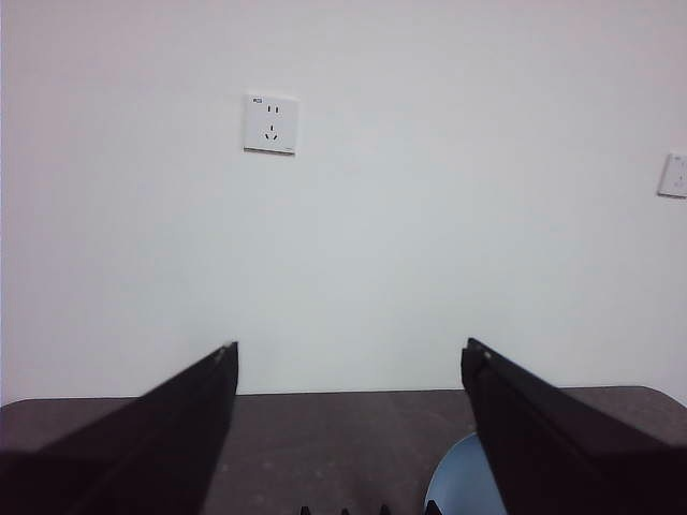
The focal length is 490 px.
<question>How far does the surface at (649, 477) lie from the point of view of this shot, in m?</question>
<answer>0.064</answer>
<question>What distance is the surface at (627, 251) from the camera at, in m?</question>
<answer>1.070</answer>
<question>distance from the surface at (592, 59) to the surface at (629, 274), in m?</question>
<answer>0.471</answer>
<question>Which is nearer to us in this shot, the surface at (629, 274) or the surface at (592, 59)?</question>
<answer>surface at (592, 59)</answer>
<question>what depth is the surface at (439, 127) at
(Unit: m)</question>
<answer>0.888</answer>
<question>is the surface at (420, 85) closer than 0.4 m to the camera
Write 1 for yes and 0 for no.</question>
<answer>0</answer>
